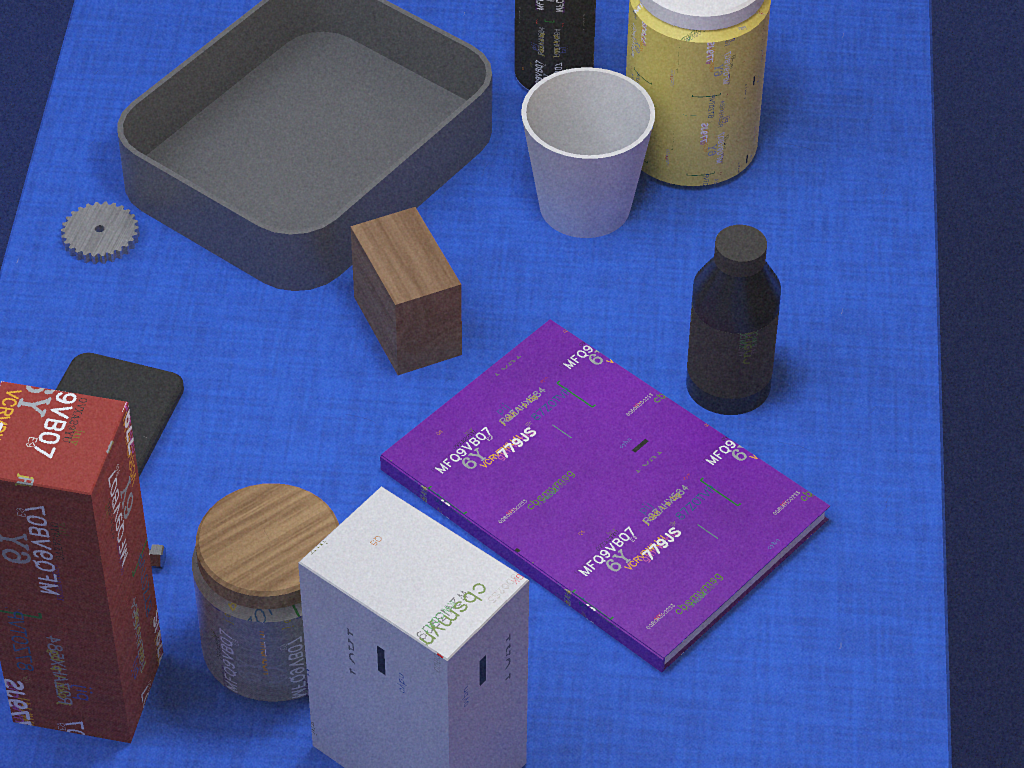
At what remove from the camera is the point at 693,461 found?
1.71 metres

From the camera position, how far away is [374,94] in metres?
1.93

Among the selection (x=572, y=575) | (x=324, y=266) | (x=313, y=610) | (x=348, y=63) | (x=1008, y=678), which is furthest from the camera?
(x=1008, y=678)

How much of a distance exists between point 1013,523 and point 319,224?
1.04 metres

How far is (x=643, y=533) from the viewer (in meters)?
1.67

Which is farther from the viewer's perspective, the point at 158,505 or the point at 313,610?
the point at 158,505

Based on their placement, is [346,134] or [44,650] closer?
[44,650]

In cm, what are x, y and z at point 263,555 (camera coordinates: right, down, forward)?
(-13.3, 9.1, 154.8)

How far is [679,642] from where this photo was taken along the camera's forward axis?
161.6 centimetres

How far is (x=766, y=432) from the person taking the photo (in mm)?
1738

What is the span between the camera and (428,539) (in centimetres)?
147.4

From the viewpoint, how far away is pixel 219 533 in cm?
155.8

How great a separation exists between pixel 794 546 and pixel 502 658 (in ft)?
0.87

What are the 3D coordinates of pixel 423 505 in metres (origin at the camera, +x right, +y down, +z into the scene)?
(-0.052, 0.071, 1.698)

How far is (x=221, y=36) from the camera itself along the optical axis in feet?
6.23

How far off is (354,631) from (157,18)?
2.160ft

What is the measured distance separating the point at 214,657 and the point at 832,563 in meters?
0.36
